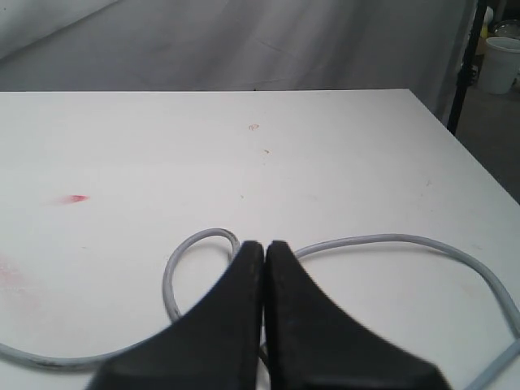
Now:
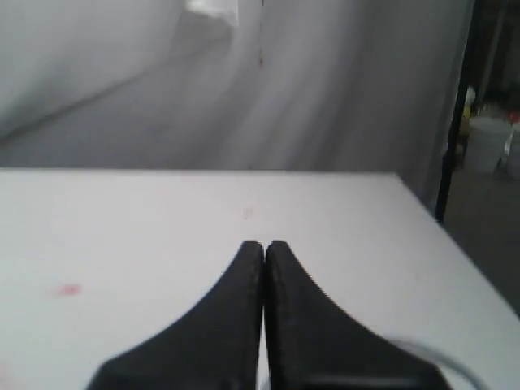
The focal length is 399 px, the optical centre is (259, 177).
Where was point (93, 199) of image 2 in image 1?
[94, 119]
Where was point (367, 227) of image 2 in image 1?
[378, 140]
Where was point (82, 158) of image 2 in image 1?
[80, 82]
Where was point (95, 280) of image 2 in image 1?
[103, 196]
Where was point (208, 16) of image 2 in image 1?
out of view
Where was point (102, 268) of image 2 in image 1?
[109, 185]
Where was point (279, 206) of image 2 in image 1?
[287, 123]
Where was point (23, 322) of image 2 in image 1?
[34, 237]
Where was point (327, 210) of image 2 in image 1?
[337, 126]
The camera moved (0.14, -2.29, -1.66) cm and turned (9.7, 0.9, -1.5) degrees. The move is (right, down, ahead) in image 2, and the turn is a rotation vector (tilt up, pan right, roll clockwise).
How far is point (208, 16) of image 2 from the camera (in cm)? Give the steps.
In image 1: out of view, so can't triangulate
Estimated depth ≈ 86.3 cm
